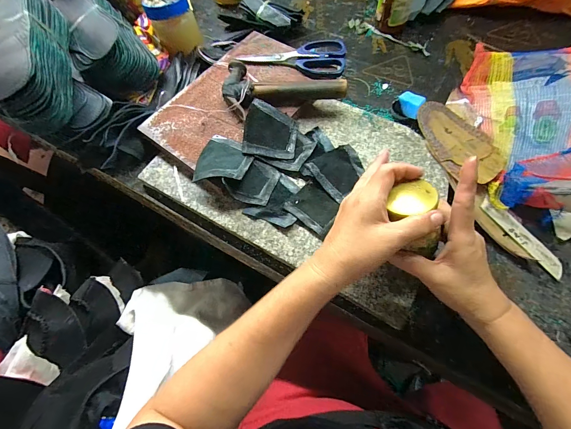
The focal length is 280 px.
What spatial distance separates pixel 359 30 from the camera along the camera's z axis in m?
0.565

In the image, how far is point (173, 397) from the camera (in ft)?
0.852

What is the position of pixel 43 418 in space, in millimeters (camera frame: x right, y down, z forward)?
(-331, 279, 388)

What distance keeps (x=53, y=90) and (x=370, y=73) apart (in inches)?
19.50

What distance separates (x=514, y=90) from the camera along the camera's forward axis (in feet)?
1.374

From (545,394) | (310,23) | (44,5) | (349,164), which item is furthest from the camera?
(310,23)

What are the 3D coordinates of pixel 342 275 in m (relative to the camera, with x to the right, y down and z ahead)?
(0.051, 0.055, 0.254)

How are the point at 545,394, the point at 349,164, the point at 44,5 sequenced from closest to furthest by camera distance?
the point at 545,394 → the point at 349,164 → the point at 44,5

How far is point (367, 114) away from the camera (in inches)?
17.49

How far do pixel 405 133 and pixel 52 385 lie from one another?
0.654 m

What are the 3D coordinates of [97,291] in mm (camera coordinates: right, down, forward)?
(-326, 134, 492)

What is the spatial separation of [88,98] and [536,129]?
0.655m

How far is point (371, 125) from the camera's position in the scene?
1.430 ft

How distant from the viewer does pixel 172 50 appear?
0.515 metres

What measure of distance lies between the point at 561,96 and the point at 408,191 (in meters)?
0.306

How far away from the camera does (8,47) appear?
0.377 metres

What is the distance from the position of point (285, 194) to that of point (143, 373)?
1.067ft

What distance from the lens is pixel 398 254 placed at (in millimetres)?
282

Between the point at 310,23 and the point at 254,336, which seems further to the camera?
the point at 310,23

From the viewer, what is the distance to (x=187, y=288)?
0.540m

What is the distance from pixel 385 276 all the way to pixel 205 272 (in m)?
0.389

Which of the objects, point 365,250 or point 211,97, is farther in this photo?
point 211,97
